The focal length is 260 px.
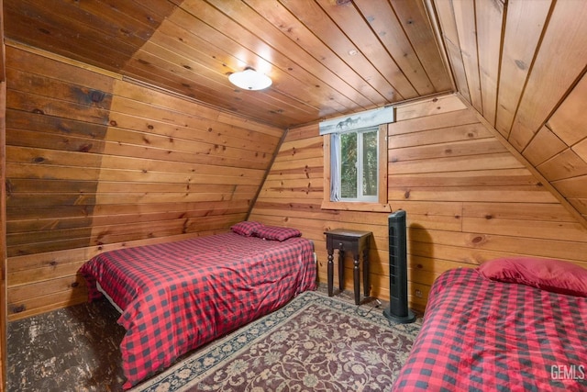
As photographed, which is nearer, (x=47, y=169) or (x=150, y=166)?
(x=47, y=169)

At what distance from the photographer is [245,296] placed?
87.3 inches

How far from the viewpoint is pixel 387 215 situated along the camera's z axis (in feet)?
8.61

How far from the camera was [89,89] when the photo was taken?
1763 mm

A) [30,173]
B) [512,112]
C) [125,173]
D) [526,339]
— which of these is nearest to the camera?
[526,339]

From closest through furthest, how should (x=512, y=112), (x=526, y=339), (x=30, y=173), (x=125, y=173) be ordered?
(x=526, y=339) < (x=512, y=112) < (x=30, y=173) < (x=125, y=173)

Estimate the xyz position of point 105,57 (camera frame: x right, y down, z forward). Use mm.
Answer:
(-1162, -854, 1595)

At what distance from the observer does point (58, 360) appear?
1801mm

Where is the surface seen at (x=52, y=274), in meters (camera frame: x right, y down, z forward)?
(-2.31, 0.76, 2.48)

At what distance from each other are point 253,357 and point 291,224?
1791 millimetres

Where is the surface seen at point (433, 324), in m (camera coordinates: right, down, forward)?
(0.68, 0.63, 1.26)

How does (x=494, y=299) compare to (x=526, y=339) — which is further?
(x=494, y=299)

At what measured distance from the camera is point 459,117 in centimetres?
219

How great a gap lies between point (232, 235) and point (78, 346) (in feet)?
5.97

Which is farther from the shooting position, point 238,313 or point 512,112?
point 238,313

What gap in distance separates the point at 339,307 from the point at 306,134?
6.51 ft

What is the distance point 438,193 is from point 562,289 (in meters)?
1.03

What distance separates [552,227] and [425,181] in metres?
0.92

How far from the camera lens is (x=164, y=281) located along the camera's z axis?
70.8 inches

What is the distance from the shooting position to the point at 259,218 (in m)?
3.84

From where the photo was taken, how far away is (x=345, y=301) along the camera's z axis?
265 cm

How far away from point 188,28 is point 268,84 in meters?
0.67

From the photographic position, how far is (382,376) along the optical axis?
1621 millimetres
